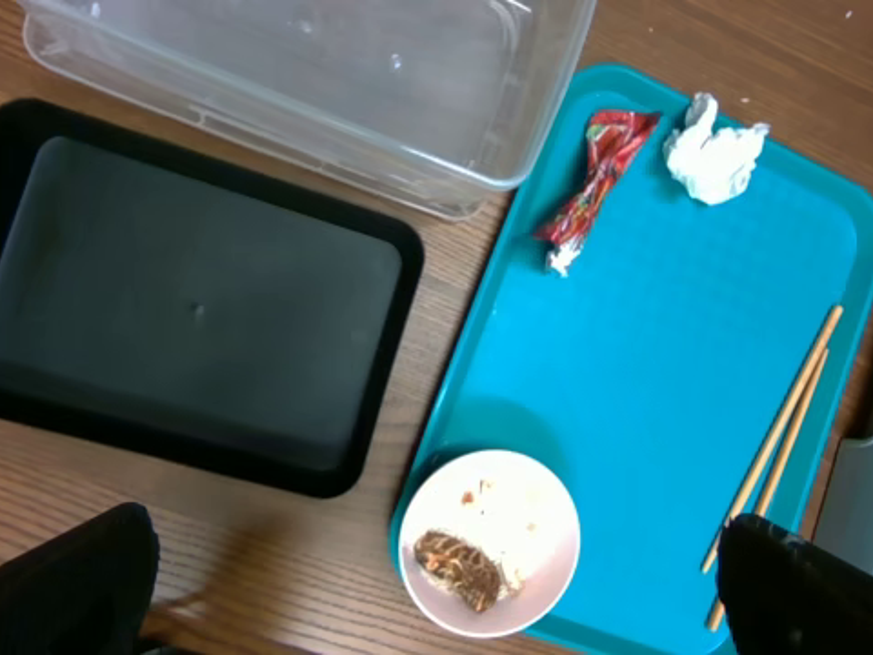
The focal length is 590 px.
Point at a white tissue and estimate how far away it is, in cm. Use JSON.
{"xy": [712, 161], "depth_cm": 42.9}
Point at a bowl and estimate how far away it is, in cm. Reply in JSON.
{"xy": [493, 499], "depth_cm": 41.2}
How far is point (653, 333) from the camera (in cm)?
45.2
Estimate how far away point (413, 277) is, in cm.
41.5
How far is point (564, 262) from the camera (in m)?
0.431
